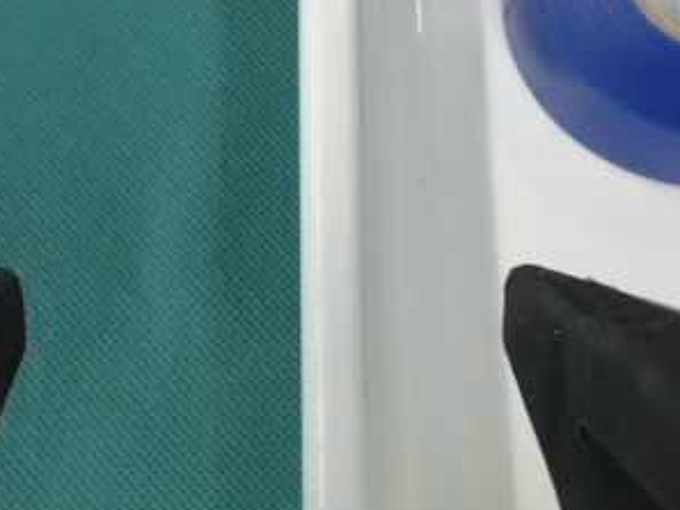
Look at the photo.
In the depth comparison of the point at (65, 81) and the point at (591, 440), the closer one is the point at (591, 440).
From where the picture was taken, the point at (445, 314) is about 27.1 centimeters away.
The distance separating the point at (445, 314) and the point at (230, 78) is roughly 6.1 centimeters.
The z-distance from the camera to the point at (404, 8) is 29.3 centimeters.
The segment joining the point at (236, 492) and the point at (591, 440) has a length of 13.3 centimeters.
